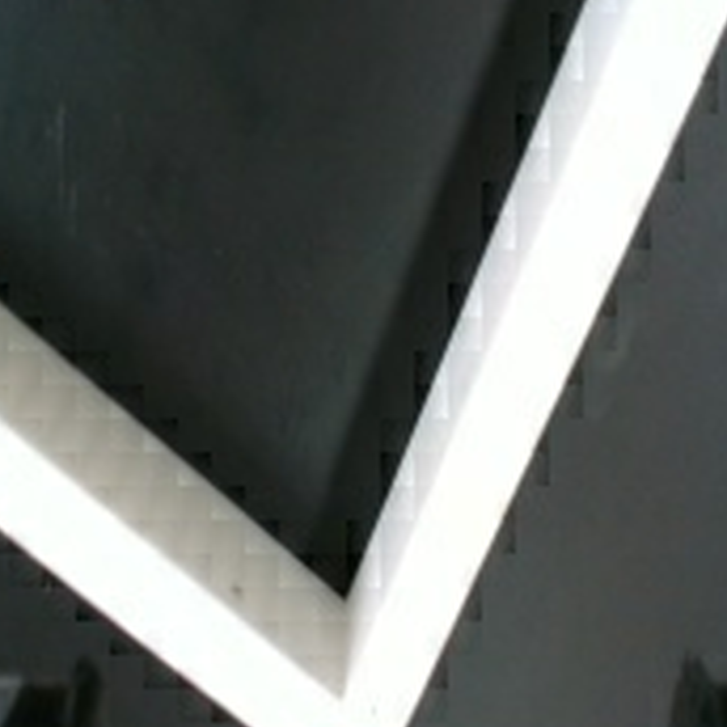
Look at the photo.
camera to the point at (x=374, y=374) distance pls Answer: Roughly 20.4 centimetres.
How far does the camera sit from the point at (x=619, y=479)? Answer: 21.9 centimetres, roughly.
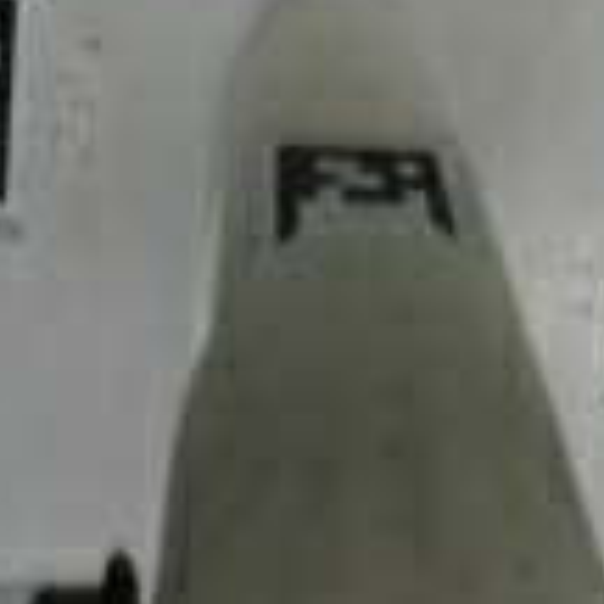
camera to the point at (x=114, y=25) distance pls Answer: Roughly 13.7 centimetres.
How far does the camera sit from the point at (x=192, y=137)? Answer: 14.1 centimetres, roughly.
